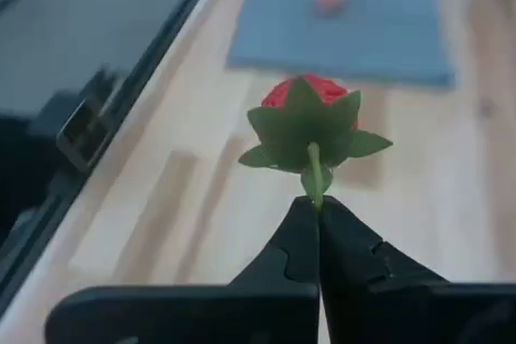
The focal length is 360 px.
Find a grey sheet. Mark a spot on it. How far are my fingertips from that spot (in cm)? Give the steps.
Where the fingertips would meet: pixel (314, 208), depth ~ 10.9 cm
Grey sheet: pixel (374, 43), depth ~ 39.0 cm
Ahead = object depth - fingertip depth = 39.0 - 10.9 = 28.1 cm
Right of the fingertips ~ 9.4 cm
Down from the fingertips ~ -13.3 cm
Distance = sqrt(ahead**2 + right**2 + down**2) = sqrt(28.1**2 + 9.4**2 + (-13.3)**2) = 32.5 cm
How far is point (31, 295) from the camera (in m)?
0.232
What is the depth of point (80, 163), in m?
0.270
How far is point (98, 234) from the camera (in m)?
0.258
